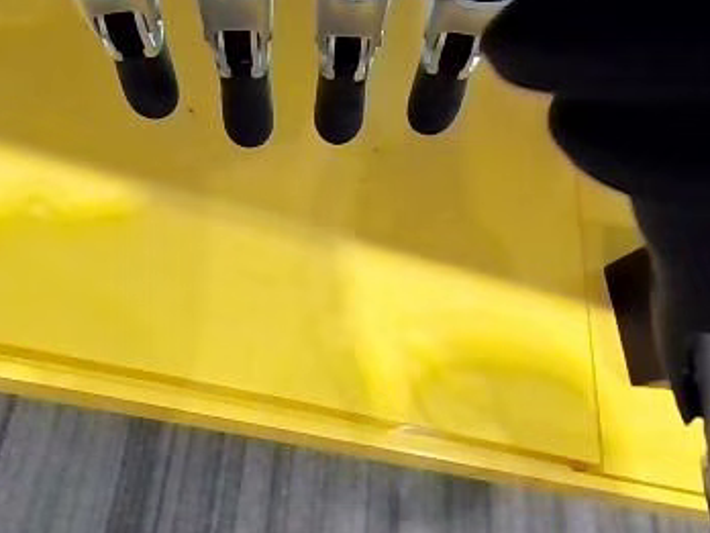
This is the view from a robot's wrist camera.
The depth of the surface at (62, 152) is 15.4 in.
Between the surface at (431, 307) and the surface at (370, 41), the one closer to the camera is the surface at (370, 41).
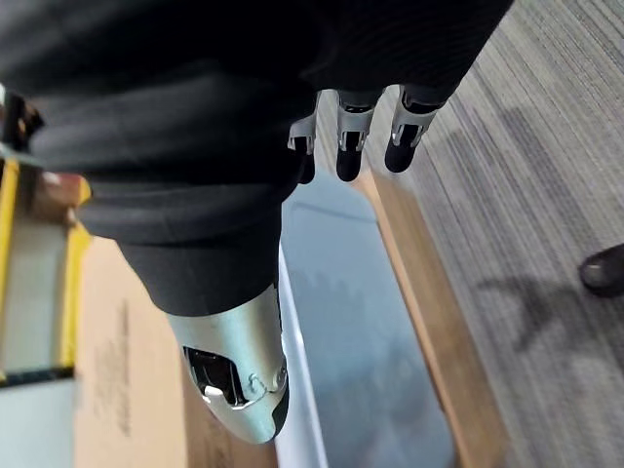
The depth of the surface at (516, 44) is 21.6 in.
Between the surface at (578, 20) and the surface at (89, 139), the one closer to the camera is the surface at (89, 139).
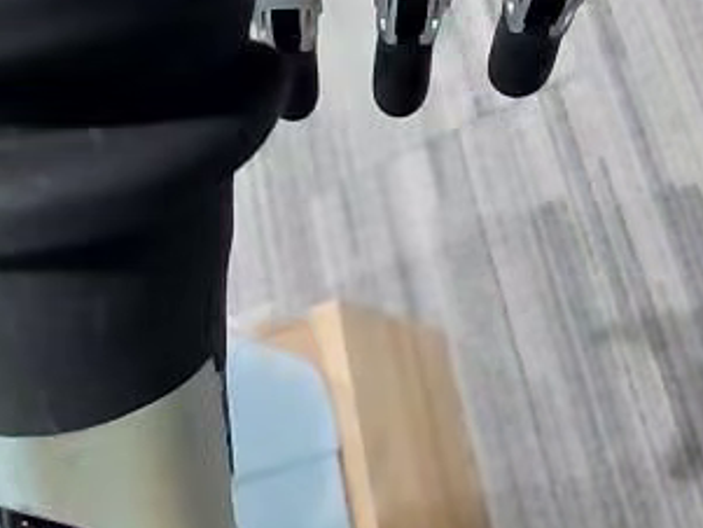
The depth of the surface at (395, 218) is 27.8 in.
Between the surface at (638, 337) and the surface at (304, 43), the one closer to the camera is the surface at (304, 43).
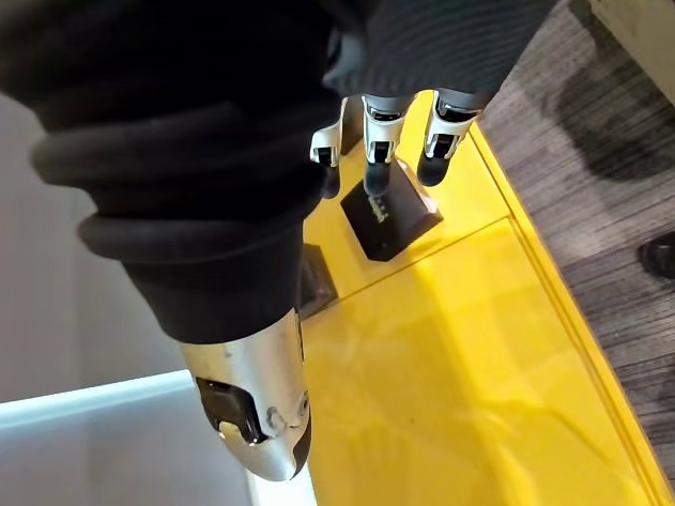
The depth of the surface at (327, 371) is 19.7 in.
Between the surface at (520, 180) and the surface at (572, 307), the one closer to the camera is the surface at (572, 307).
